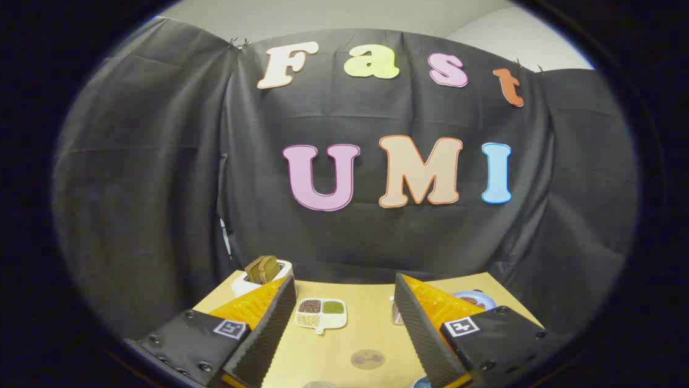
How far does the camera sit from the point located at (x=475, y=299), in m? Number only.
0.494
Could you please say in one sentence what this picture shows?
It shows a wide-angle view past two gripper jaws towards a light wooden table, with colourful letters on a black cloth backdrop behind it.
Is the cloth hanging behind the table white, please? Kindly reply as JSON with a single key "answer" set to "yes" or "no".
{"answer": "no"}
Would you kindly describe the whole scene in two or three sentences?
A fisheye view looks over a light wooden table, with a black gripper jaw with an orange inner part on each side of the foreground. On the table are a white divided dish holding different coloured contents, a white container with brown items in it, and a few partly hidden objects. Behind the table, colourful letters spelling "Fast UMI" hang on a black cloth.
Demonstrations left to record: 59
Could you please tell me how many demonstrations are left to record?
59 demonstrations
